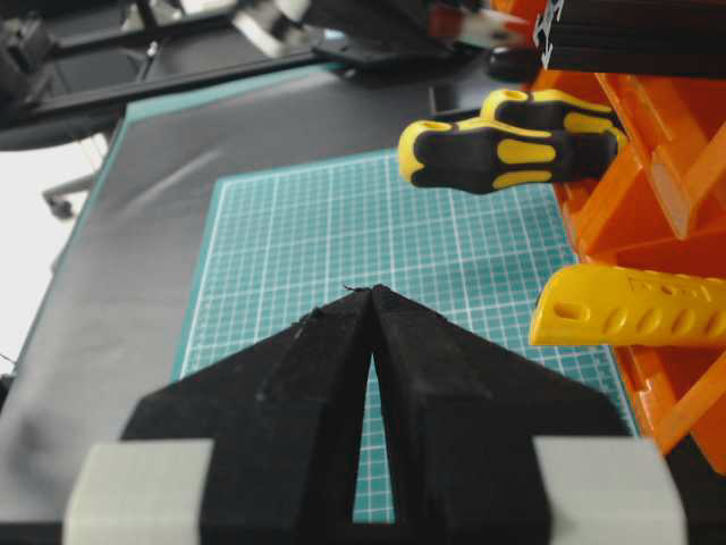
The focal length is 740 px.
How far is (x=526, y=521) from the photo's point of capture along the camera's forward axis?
6.2 cm

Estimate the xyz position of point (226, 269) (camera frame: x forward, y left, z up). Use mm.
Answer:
(559, 100, 10)

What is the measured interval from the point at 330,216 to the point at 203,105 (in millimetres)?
250

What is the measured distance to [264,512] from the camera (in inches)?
2.46

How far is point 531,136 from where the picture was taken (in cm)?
30.0

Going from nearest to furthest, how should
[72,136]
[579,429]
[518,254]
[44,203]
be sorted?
1. [579,429]
2. [518,254]
3. [72,136]
4. [44,203]

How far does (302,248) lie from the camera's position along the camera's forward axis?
55.9 centimetres

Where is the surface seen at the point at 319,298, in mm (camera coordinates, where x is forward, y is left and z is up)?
(517, 28, -11)

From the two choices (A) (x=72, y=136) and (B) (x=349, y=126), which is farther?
(A) (x=72, y=136)

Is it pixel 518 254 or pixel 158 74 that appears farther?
pixel 158 74

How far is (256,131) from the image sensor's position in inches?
27.29

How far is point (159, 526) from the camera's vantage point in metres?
0.062

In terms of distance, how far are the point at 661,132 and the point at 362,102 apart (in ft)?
1.778

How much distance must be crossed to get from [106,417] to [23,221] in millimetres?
1728

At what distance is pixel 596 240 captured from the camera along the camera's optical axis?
0.912 feet

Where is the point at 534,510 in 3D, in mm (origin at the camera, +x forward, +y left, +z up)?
(64, -15, -20)

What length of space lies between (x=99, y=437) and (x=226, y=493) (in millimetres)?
441

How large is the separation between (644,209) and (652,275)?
0.099 ft

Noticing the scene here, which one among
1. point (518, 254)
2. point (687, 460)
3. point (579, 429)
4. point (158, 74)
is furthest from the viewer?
point (158, 74)

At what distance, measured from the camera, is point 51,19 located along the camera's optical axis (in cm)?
186.9

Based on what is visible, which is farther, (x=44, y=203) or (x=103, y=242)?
(x=44, y=203)

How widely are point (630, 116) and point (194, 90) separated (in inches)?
25.52

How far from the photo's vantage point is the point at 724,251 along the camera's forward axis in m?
0.277
